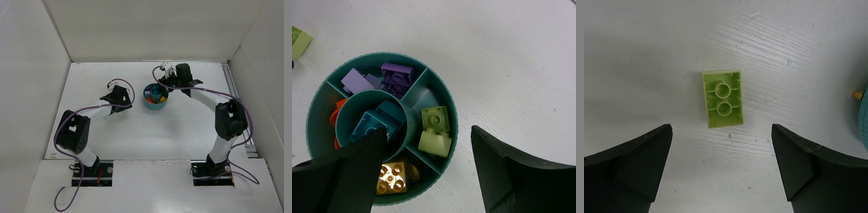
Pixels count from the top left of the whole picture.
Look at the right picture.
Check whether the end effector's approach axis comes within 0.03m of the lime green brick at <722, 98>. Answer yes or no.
yes

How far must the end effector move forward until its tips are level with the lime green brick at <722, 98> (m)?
Projected onto the approach axis, the distance from the fingertips to the lime green brick at <722, 98> comes to 0.019m.

